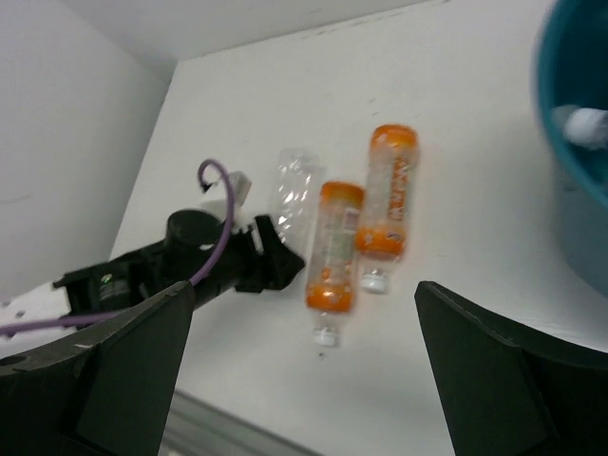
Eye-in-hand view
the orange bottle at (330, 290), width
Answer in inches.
2.2 in
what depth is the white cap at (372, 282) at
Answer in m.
0.460 m
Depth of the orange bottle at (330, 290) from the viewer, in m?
0.467 m
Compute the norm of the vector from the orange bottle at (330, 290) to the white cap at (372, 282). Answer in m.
0.054 m
